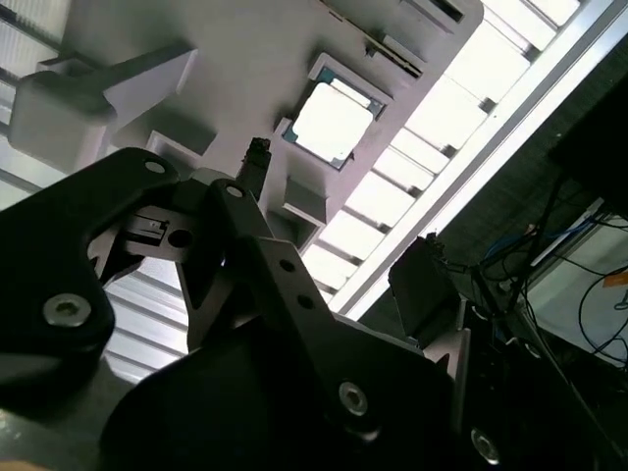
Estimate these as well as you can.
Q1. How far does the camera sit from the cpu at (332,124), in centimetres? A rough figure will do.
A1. 26

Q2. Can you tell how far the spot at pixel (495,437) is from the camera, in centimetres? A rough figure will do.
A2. 7

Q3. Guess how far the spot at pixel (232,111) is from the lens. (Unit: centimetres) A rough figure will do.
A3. 27

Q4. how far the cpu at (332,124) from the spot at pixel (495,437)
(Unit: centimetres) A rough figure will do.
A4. 22

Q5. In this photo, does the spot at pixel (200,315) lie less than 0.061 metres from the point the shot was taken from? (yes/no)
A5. no

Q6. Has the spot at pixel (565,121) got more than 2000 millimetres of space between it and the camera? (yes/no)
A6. no

